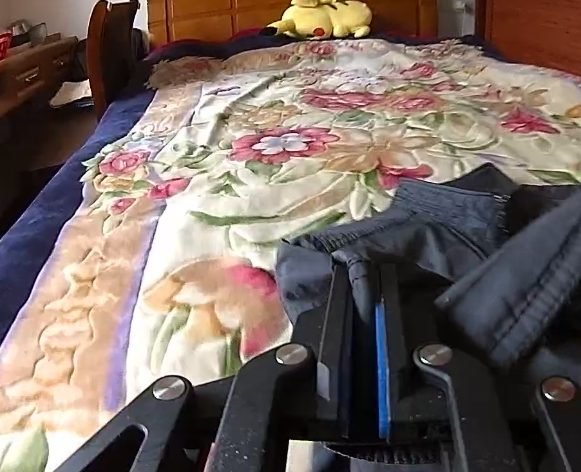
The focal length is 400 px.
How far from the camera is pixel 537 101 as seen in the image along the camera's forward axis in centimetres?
80.3

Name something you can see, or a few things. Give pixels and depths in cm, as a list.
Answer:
- floral blanket (259,161): 66.1 cm

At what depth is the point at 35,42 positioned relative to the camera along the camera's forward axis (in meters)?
1.532

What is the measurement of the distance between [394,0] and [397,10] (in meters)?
0.056

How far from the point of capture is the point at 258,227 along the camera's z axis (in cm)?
49.9

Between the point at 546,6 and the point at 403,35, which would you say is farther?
the point at 403,35

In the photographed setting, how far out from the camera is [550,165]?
0.561 meters

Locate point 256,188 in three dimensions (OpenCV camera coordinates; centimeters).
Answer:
(-5.1, -6.9, 58.5)

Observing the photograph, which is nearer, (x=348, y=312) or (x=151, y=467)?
(x=151, y=467)

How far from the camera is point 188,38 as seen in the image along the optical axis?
1635mm

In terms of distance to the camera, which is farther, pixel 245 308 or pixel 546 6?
pixel 546 6

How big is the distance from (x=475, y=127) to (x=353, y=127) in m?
0.249

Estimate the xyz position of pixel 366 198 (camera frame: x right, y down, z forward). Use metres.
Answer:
(0.104, -0.051, 0.537)

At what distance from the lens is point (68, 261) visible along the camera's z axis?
1.525 ft

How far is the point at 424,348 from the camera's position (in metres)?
0.079

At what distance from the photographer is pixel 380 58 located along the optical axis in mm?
1356

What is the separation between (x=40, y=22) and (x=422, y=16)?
79.64 inches

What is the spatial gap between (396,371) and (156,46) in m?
1.900
